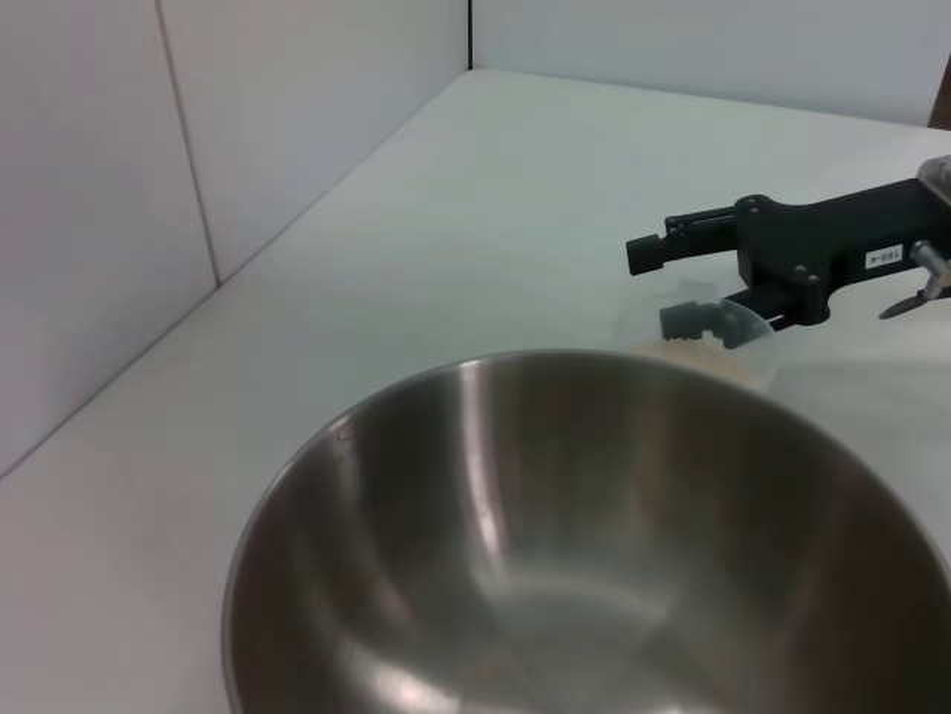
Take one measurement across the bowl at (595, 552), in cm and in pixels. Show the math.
True span ≈ 22.8 cm
Edges: (245, 532), (923, 532)
Span in the image = 923 − 245 = 678 px
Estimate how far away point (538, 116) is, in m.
0.766
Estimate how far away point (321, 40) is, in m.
0.612
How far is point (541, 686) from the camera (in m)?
0.348
